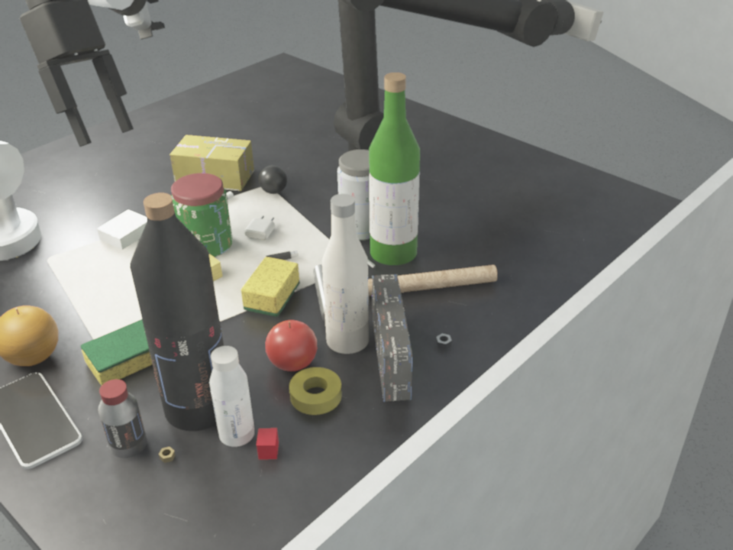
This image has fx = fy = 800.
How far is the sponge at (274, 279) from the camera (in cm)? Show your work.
Real span ≈ 9.4 cm
Opposite edges: (253, 311), (287, 261)
Apparent span = √((287 − 253)² + (311 − 261)²) = 60 px
Depth = focal length × real span / apparent span = 800 × 9.4 / 60 = 125.3 cm
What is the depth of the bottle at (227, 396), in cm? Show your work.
Real span ≈ 4.2 cm
Opposite edges: (212, 399), (248, 393)
Apparent span = √((248 − 212)² + (399 − 393)²) = 36 px
Depth = focal length × real span / apparent span = 800 × 4.2 / 36 = 93.3 cm
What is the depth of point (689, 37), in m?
3.542
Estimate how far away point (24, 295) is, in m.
1.229
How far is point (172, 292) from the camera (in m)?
0.873
